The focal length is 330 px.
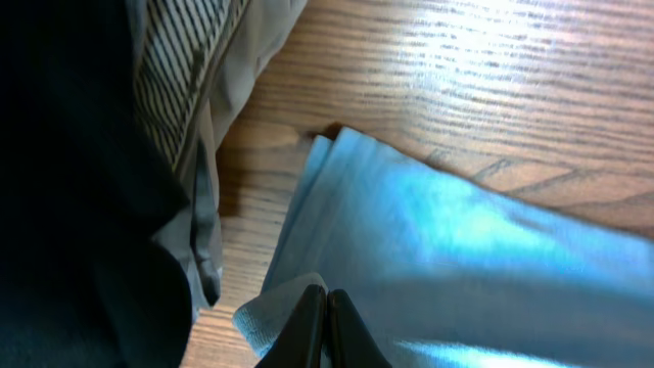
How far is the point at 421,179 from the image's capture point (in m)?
0.161

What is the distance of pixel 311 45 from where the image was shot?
0.144m

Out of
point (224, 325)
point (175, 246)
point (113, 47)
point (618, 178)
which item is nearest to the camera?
point (113, 47)

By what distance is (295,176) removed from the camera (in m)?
0.170

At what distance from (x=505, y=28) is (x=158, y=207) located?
143 millimetres

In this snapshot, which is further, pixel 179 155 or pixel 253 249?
pixel 253 249

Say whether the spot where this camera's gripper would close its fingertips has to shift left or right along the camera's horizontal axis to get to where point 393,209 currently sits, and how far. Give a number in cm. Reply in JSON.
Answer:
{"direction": "right", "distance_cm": 3.4}

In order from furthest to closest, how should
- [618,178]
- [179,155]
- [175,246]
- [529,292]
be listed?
[529,292] > [618,178] > [175,246] > [179,155]

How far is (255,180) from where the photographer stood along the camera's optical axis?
17.3 cm

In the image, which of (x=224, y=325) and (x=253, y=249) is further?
(x=224, y=325)

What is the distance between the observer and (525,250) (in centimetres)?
17.0

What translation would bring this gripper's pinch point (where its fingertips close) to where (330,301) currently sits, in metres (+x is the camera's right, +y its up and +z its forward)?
(0.002, 0.005, -0.013)

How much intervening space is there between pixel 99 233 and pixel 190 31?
0.048 metres

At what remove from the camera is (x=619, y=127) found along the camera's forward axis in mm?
144

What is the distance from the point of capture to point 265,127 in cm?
16.1

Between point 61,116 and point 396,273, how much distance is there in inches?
6.22

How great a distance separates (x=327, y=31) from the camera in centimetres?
14.1

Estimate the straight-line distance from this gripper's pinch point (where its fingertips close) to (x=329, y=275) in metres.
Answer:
0.084

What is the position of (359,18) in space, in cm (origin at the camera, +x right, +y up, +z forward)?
(1.3, 6.9, 13.8)

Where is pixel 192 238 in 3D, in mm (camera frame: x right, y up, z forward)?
(-53, -21, 129)

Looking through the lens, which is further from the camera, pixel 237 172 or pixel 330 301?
pixel 237 172

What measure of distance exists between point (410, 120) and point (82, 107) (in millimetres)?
125

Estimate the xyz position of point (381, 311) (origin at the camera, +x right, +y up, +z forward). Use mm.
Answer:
(30, -70, 184)

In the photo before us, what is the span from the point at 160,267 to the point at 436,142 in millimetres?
126

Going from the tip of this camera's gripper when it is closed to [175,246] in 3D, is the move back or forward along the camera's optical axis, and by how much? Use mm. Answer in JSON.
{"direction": "forward", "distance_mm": 27}

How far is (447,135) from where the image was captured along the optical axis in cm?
15.4

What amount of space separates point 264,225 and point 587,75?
0.166 m
